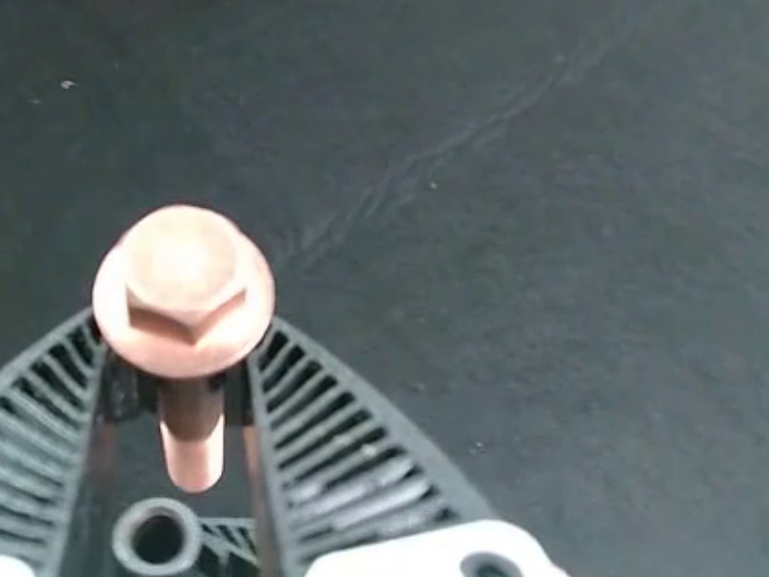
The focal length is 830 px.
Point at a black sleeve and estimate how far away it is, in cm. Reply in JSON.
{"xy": [155, 539], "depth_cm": 17.7}
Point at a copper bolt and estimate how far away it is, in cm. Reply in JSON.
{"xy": [183, 294], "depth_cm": 10.2}
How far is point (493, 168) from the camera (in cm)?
40.4
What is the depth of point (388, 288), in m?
0.360
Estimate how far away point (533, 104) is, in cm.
43.1
